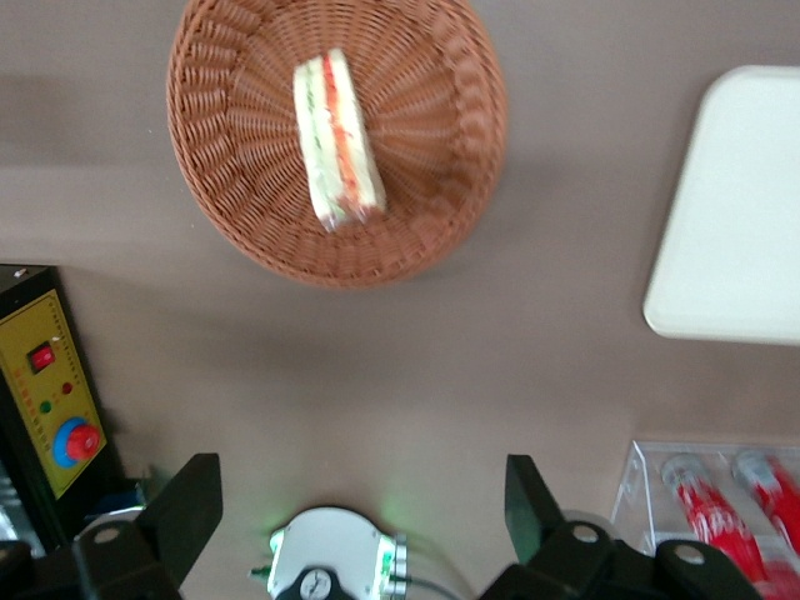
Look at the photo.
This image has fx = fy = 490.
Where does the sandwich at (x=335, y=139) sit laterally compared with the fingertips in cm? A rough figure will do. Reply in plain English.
I'd say 4cm to the left.

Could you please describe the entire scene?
A round, brown woven basket holding a wrapped sandwich rests on a greyish surface, with a white, round-cornered flat object to its right. A black device with a yellow control panel stands at the left, and red bottles lie in a clear container at the lower right. Black gripper fingers and a white device with a green glow appear along the bottom edge.

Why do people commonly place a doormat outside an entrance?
It allows people to wipe dirt and moisture from their shoes before they enter.

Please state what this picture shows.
The picture shows a work surface with a wrapped sandwich in a woven basket, a white tray-like object, red bottles in a clear container, a yellow control panel and parts of a robotic gripper.

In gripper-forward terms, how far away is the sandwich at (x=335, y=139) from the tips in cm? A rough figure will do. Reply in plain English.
25cm or so.

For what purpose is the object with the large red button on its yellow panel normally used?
The red button on such a control panel is normally pressed to stop a machine quickly.

